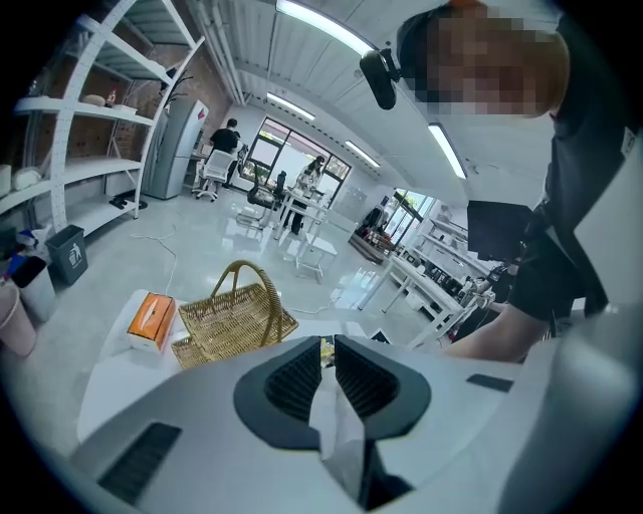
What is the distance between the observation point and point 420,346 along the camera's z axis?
5.321ft

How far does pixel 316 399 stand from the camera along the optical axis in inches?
14.43

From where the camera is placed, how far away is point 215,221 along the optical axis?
1888 millimetres

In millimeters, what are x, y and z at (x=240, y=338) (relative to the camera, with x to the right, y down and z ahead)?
(-163, 157, 255)

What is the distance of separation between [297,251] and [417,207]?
430.5cm

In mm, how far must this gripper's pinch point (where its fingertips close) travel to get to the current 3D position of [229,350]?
237

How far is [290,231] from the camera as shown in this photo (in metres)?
3.12

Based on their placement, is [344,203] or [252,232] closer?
[252,232]

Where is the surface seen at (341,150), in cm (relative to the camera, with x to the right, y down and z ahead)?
(55.6, -352.7, 428.8)

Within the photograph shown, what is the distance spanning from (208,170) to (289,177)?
9.714 ft

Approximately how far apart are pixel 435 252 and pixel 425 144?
85.99 inches

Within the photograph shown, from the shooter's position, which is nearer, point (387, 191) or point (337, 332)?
point (337, 332)

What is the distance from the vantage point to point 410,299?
2.80 meters

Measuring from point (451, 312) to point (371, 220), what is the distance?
4.51 m

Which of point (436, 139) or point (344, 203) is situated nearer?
point (436, 139)

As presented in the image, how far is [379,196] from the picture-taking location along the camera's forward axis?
16.618 feet

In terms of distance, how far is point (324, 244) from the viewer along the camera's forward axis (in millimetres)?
1857

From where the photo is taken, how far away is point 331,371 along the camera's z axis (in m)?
0.46

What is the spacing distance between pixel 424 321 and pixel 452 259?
1.33 m

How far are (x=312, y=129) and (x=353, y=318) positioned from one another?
519.9 cm

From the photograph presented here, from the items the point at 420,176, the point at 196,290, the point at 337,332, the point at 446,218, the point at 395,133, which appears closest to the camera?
the point at 337,332

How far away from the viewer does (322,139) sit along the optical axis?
4.03m

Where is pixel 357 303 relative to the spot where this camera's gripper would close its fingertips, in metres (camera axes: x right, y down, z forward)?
(0.418, 0.524, 1.766)

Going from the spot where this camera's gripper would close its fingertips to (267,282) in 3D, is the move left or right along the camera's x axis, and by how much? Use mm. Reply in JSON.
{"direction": "left", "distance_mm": 91}

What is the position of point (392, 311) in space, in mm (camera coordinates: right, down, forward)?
(1044, 812, 2137)

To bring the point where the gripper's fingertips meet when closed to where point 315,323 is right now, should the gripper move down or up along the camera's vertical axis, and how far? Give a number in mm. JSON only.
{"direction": "down", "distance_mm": 245}

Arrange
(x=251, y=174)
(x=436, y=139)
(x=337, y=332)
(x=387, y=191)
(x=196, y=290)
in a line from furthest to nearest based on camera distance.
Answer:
1. (x=387, y=191)
2. (x=251, y=174)
3. (x=436, y=139)
4. (x=196, y=290)
5. (x=337, y=332)
